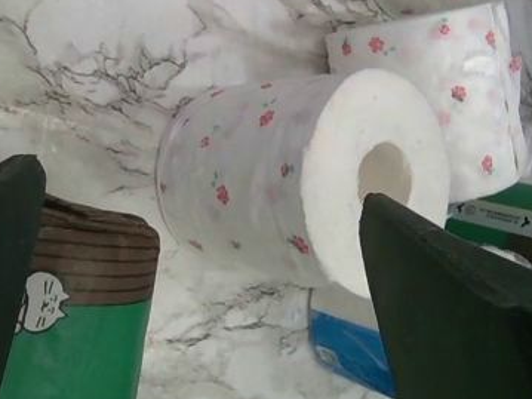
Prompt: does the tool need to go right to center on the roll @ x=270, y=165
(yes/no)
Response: Yes.

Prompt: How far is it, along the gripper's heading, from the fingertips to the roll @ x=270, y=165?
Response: 2.8 in.

